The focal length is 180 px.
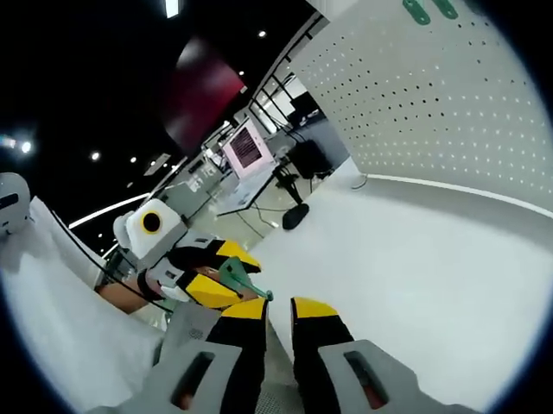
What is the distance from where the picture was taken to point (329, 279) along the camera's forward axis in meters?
0.310

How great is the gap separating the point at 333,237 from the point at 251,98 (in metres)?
6.723

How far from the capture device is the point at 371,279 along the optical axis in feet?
0.825

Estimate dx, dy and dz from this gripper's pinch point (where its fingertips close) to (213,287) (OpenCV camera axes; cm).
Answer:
(-6.3, 0.3, 0.1)

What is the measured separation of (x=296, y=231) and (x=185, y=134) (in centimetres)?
72.2

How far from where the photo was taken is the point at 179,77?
0.517m

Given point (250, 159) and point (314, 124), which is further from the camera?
point (314, 124)

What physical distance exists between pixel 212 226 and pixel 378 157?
458.6 cm

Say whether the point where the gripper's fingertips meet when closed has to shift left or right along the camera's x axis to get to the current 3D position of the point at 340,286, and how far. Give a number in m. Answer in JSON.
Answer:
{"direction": "right", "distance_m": 0.092}

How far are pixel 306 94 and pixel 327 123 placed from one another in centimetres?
91.1

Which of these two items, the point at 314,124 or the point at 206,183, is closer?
the point at 314,124

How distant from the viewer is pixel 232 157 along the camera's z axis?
0.925 meters

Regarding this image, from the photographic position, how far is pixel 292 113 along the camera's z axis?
256.6cm

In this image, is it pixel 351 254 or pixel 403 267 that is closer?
pixel 403 267

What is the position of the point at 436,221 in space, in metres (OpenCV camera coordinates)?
(0.271, 0.014, 0.228)

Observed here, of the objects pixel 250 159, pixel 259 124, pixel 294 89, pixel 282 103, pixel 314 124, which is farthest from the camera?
pixel 259 124

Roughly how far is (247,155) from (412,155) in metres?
0.707

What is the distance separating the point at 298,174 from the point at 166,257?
330.6 centimetres

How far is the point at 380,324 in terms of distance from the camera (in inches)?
7.30

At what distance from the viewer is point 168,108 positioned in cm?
66.6

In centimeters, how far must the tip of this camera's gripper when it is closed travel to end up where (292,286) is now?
24.7

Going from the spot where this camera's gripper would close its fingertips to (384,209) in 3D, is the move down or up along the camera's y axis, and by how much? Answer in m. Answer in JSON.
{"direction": "up", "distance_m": 0.064}

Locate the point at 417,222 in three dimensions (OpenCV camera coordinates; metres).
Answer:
(0.249, 0.016, 0.260)

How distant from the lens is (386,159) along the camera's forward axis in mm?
361

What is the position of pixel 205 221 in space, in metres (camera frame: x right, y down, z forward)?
(-2.133, 0.231, 4.956)

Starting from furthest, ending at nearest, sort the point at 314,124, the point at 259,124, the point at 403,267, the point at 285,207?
the point at 259,124 → the point at 285,207 → the point at 314,124 → the point at 403,267

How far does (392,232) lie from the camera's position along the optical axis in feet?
0.946
